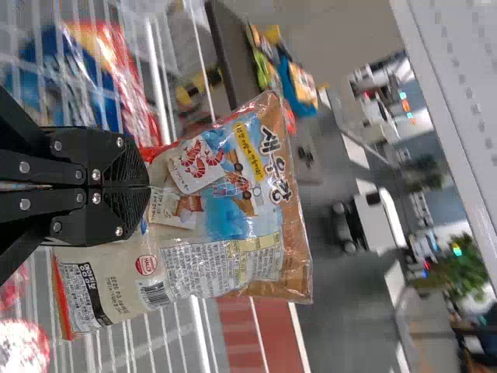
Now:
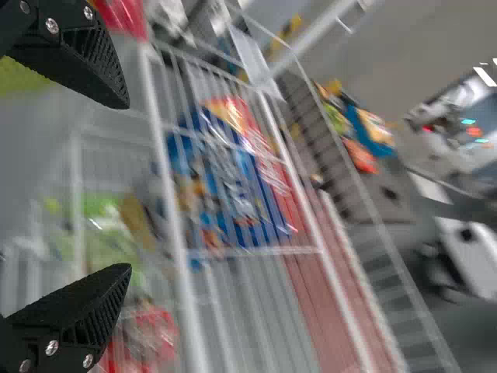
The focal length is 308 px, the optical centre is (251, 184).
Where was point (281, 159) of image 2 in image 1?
[155, 107]
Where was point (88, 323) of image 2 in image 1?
on the gripper
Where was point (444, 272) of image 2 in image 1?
[349, 228]
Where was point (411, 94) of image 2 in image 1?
[347, 58]
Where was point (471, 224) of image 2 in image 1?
[381, 190]
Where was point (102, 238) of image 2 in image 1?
out of view
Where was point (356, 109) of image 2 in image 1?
[289, 62]
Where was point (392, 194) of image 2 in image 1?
[307, 155]
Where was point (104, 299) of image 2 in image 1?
on the gripper
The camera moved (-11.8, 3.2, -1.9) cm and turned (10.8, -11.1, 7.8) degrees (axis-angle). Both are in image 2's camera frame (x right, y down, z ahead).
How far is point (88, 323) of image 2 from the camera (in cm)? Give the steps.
Match in image 1: it moves with the camera, so can't triangulate
Depth by eye ≈ 10.3 cm
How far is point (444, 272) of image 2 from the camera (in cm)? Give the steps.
Match in image 1: (349, 228)
Lens distortion: small
With the camera's turn undone = (349, 228) rotated by (-10.8, 11.1, -7.8) degrees = (437, 276)
Disparity in x = 437 − 444 = -7 px, too small to triangulate
Depth by eye ≈ 348.4 cm
